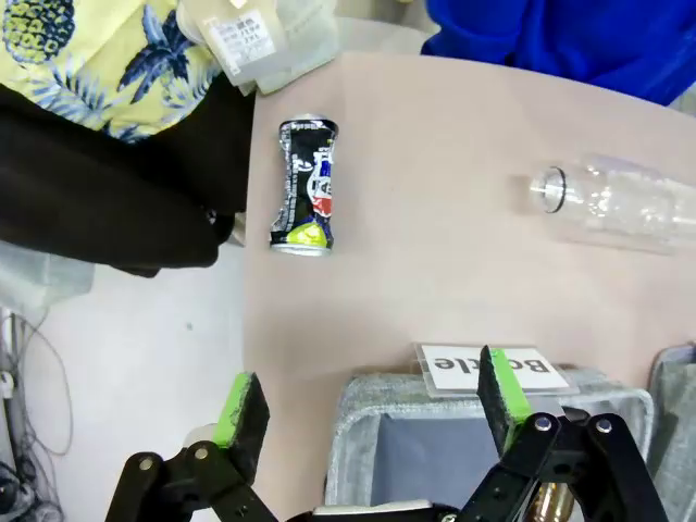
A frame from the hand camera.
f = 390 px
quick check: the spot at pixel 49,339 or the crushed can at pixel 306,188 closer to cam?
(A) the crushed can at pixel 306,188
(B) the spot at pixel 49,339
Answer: A
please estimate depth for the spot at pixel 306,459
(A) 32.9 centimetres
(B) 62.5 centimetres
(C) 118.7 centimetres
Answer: A
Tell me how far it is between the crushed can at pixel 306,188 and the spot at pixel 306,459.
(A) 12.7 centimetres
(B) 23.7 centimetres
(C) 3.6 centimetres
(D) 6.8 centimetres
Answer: B
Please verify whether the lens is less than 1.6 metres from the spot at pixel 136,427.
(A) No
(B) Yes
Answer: B
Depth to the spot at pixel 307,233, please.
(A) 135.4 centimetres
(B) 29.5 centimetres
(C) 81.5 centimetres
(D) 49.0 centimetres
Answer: B
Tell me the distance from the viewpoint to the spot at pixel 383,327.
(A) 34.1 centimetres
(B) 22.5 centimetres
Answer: A
